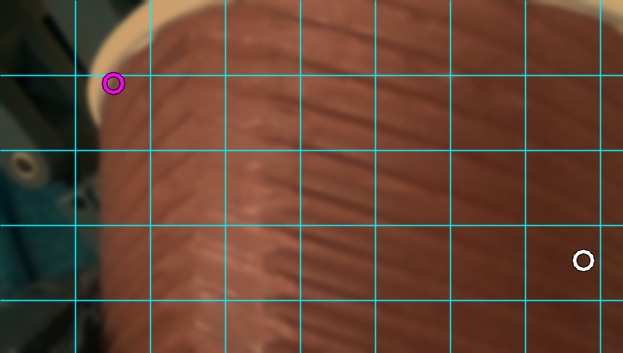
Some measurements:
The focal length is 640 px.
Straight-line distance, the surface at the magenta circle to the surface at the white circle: 5.6 centimeters.
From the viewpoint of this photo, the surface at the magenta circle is 7.8 centimeters away.
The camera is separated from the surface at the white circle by 6.2 centimeters.
